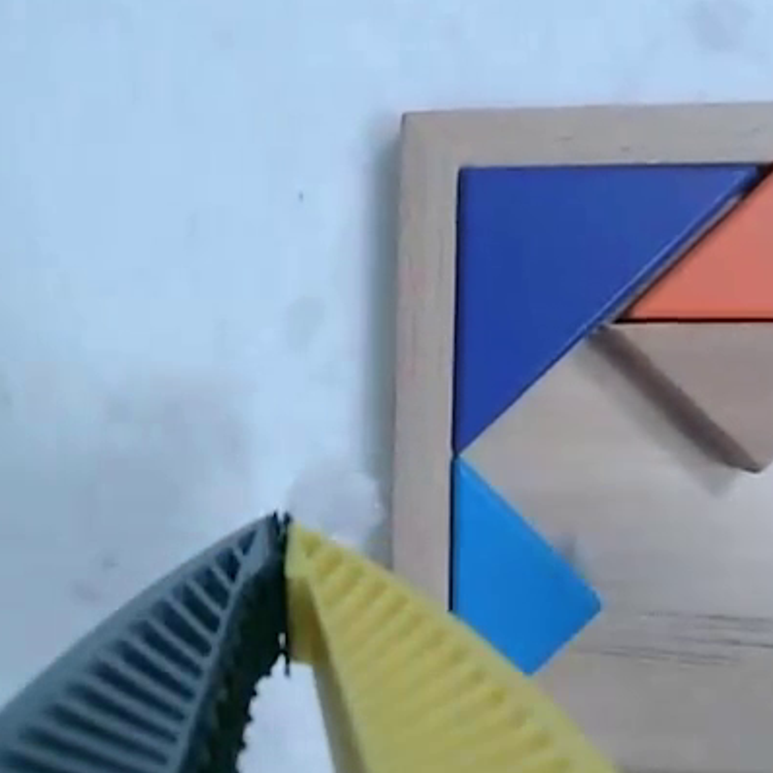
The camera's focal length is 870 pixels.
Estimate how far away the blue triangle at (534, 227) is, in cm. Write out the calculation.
Physical span ≈ 3.3 cm
Endpoints: (480, 167), (612, 315)
Span in the image = sqrt((612 - 480)^2 + (315 - 167)^2) = 198 px
Distance = focal length * physical span / span in the image = 870 * 3.3 / 198 = 14.5 cm
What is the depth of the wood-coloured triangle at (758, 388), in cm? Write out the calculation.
Physical span ≈ 2.4 cm
Endpoints: (758, 323), (758, 469)
Span in the image = 469 - 323 = 146 px
Distance = focal length * physical span / span in the image = 870 * 2.4 / 146 = 14.3 cm
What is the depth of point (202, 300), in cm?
15.9
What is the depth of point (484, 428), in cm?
14.9
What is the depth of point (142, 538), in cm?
16.0
